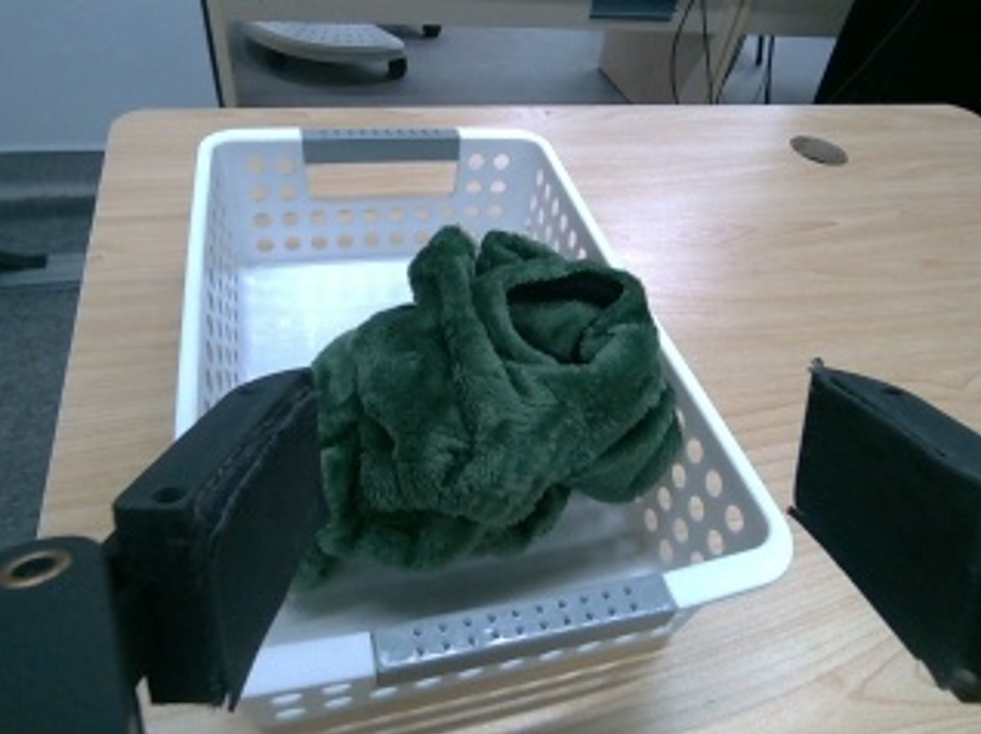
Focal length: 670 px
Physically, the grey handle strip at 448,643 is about 8 cm in length.
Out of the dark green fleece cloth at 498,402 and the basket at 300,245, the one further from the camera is the basket.
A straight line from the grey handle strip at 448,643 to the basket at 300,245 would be 26 cm long.
